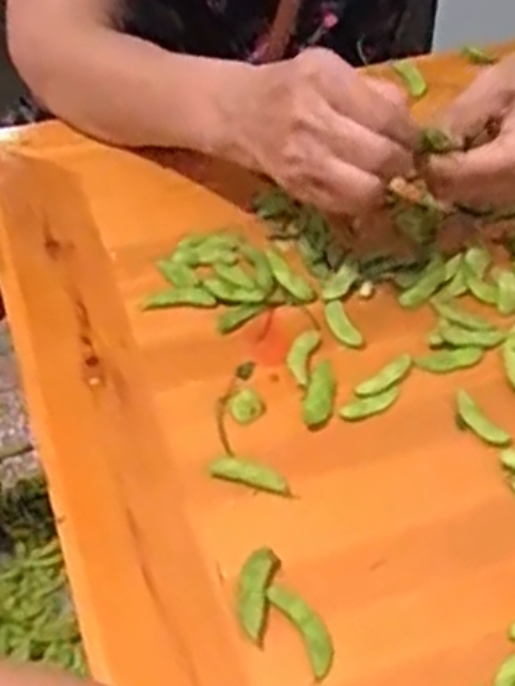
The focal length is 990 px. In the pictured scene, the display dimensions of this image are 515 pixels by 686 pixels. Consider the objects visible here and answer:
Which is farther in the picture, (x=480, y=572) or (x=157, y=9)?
(x=157, y=9)

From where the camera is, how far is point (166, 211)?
67.5 cm

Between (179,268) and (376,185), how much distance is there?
0.494 ft

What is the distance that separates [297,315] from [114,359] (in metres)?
0.11

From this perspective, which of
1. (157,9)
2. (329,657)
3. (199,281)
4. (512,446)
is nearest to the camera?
(329,657)

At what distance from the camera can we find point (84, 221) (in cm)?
68.8

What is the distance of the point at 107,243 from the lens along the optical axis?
0.67 meters

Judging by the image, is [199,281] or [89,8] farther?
[89,8]

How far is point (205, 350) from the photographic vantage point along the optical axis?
60.7 centimetres

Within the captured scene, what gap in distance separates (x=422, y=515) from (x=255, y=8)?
51.4 cm

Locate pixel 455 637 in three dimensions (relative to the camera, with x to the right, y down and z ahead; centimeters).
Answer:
(9.6, 14.3, 47.3)

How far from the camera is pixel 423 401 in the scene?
1.880 ft

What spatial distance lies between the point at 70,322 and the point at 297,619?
9.77 inches

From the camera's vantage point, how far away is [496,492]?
1.736ft

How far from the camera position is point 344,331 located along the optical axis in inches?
24.02

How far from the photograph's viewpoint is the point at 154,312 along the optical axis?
2.070 feet

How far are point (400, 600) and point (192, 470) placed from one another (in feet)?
0.45

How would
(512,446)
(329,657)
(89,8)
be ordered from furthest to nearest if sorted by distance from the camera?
(89,8)
(512,446)
(329,657)

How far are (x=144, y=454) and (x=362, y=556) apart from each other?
0.443 feet

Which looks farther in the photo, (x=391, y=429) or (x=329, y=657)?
(x=391, y=429)

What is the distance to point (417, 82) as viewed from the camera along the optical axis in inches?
31.34

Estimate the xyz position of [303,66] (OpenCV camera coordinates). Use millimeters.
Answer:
(27, -161, 583)

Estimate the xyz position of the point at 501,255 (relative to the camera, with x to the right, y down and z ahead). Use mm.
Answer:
(162, -58, 649)
